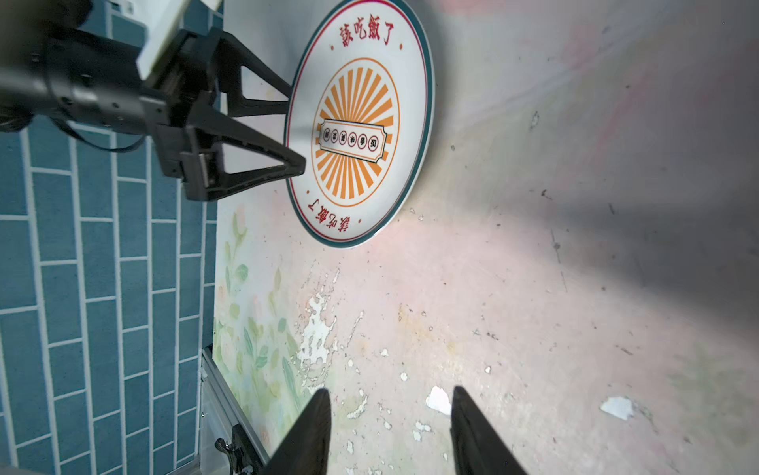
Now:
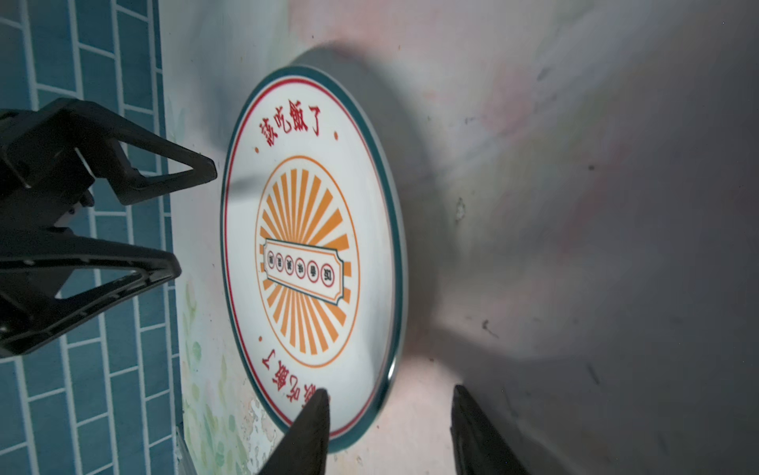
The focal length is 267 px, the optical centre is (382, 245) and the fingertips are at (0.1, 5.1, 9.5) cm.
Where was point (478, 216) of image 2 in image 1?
[548, 122]
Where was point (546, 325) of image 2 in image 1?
[587, 186]
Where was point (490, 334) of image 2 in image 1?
[545, 198]
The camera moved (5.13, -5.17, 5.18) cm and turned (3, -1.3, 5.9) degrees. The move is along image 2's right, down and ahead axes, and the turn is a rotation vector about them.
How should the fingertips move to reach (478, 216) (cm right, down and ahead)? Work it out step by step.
In image 1: (548, 122)
Lens distortion: small, but non-square pixels can throw off triangulation
Estimated depth ≈ 8.7 cm
Right of the camera = (x − centre x) × depth ÷ focal length = (478 − 382) × 8.7 ÷ 267 = 3.1 cm
Down from the camera = (y − centre y) × depth ÷ focal length = (216 − 245) × 8.7 ÷ 267 = -0.9 cm
Offset = (right, down, depth) − fingertips = (3.1, -0.9, 8.7) − (0.1, 5.1, 9.5) = (3.0, -6.0, -0.8) cm
If I closed now, would that point be between the fingertips? no
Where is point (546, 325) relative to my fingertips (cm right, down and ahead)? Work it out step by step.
In image 1: (587, 186)
Lens distortion: small, but non-square pixels can throw off triangulation
Estimated depth ≈ 7.6 cm
Right of the camera ≈ 4.7 cm
Down from the camera ≈ 2.1 cm
Offset = (right, down, depth) − fingertips = (4.7, 2.1, 7.6) − (0.1, 5.1, 9.5) = (4.6, -3.0, -1.9) cm
If I closed now, would that point be between the fingertips? no
